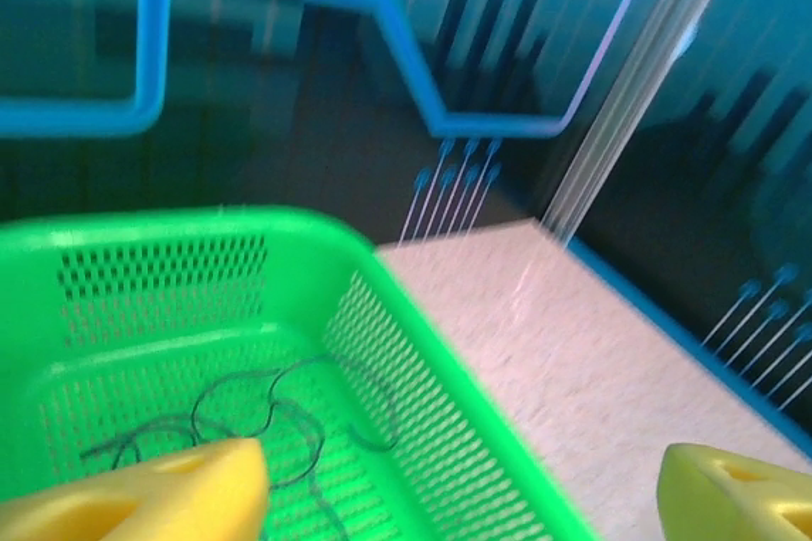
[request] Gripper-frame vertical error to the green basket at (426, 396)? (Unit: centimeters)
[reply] It's 16.9 cm down in the gripper's frame.
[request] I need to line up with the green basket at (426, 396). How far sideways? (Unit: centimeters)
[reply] 2.4 cm to the left, roughly.
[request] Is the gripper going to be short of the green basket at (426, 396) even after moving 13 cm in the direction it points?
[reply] Yep.
